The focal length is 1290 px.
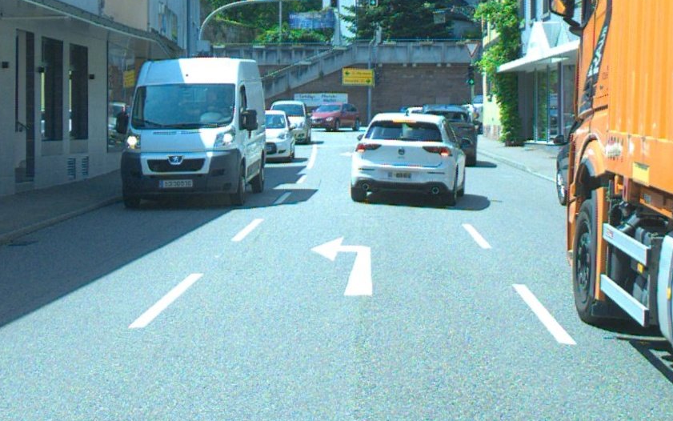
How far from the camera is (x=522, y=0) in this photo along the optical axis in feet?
154

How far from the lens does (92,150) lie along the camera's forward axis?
27.5 metres

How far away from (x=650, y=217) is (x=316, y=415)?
3.45m

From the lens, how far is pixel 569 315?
10.3 m

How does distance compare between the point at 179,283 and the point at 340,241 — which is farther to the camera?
the point at 340,241

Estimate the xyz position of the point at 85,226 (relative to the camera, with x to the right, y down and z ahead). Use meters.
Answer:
(-3.56, 0.21, 18.16)

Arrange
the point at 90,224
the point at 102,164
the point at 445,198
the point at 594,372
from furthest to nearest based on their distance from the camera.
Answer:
the point at 102,164, the point at 445,198, the point at 90,224, the point at 594,372

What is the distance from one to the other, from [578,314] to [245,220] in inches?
341

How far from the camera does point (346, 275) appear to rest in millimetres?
12195

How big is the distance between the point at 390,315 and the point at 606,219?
1.70 metres

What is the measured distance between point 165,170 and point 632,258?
13.2 metres

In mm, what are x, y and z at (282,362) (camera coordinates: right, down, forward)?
(-335, 881, 7969)

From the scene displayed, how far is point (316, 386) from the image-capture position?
23.9 ft

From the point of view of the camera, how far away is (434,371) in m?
7.74

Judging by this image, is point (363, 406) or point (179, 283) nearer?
point (363, 406)

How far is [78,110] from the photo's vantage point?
90.1ft

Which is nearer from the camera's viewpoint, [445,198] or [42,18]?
[42,18]

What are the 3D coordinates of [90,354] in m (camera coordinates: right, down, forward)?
(-1.63, 0.90, 8.51)

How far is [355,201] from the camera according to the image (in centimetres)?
2167

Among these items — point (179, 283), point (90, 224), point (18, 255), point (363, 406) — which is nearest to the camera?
point (363, 406)

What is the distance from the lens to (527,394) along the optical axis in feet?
23.8

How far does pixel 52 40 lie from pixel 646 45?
61.7 ft

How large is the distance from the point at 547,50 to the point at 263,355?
3015cm
